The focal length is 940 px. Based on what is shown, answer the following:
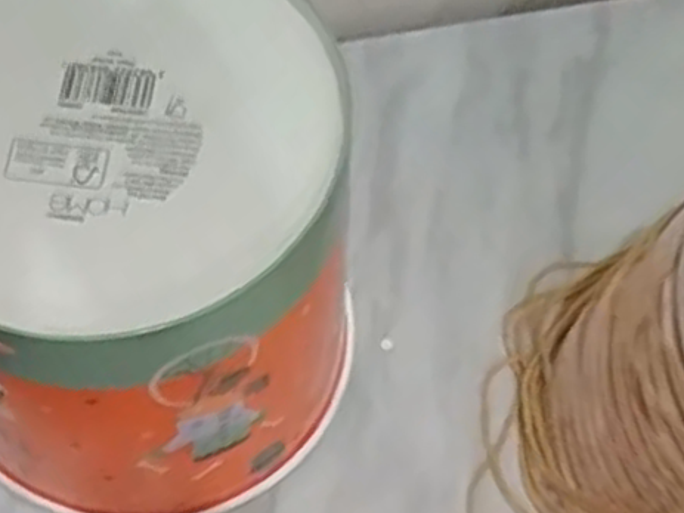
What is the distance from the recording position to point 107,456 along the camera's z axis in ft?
0.896

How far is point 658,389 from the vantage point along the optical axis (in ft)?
0.989

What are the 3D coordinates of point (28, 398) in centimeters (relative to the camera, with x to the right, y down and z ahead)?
(-8.6, 3.9, 24.8)

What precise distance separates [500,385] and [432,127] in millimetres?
118

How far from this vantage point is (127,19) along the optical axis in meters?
0.263

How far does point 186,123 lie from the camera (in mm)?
253

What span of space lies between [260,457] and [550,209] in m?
0.178

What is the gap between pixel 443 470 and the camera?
0.362 metres

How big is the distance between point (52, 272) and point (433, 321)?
0.194 m

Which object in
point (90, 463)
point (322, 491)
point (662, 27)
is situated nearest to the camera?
point (90, 463)

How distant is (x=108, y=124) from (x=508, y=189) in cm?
21.8

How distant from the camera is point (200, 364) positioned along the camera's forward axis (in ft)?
0.779

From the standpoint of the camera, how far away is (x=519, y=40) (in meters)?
0.469

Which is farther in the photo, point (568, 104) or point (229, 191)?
point (568, 104)

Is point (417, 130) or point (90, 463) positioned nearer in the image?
point (90, 463)

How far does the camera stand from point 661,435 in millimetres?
302

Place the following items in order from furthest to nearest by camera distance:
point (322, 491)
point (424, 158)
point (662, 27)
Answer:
1. point (662, 27)
2. point (424, 158)
3. point (322, 491)

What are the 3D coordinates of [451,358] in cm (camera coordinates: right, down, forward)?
(4.1, 4.1, 38.4)

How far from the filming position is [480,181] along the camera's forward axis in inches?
16.67

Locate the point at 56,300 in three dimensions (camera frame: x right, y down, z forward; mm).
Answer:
(-71, 11, 225)

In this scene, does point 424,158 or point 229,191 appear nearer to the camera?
point 229,191

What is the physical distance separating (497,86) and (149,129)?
0.237m

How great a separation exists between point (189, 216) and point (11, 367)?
6.0cm
